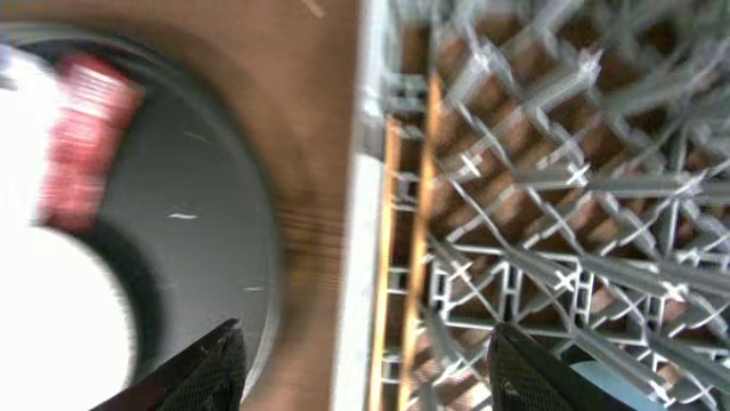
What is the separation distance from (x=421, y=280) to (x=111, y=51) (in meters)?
0.296

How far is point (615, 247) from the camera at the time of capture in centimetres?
26.3

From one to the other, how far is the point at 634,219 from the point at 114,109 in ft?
1.289

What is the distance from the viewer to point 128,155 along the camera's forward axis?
0.295 meters

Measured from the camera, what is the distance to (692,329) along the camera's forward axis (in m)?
0.260

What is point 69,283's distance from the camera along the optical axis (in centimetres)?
29.5

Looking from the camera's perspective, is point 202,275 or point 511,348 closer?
point 511,348

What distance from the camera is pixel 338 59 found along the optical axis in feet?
0.940

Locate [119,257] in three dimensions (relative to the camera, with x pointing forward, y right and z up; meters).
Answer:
(0.297, -0.196, -0.043)

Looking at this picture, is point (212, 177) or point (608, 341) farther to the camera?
point (212, 177)

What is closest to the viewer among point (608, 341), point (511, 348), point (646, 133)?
point (511, 348)

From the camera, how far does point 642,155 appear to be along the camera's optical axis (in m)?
0.262

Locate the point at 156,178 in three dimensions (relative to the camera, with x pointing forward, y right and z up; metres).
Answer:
(0.294, -0.163, 0.020)

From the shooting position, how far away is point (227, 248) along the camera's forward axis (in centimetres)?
29.1

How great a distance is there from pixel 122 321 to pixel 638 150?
1.333 ft

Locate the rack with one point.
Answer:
(570, 171)

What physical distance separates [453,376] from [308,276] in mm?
134

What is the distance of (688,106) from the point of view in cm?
25.2
